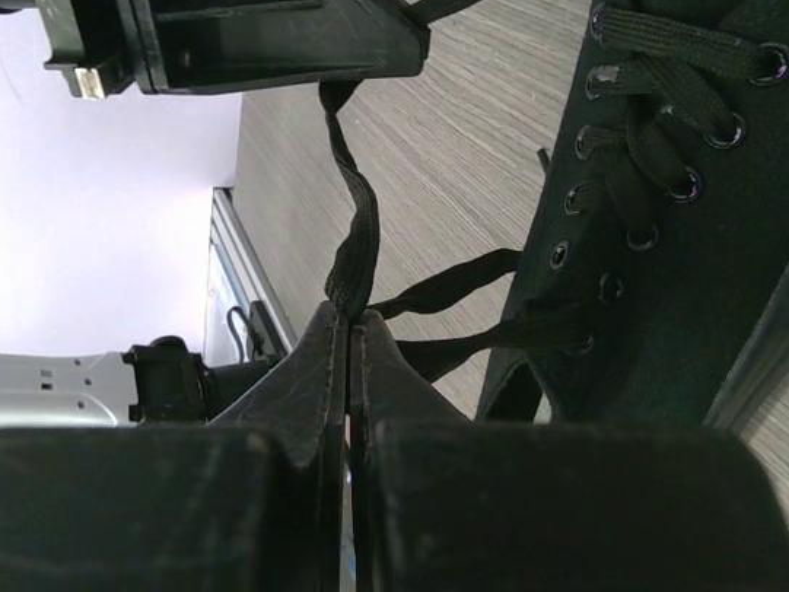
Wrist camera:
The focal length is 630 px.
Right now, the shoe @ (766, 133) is 10.2 centimetres from the gripper tips.
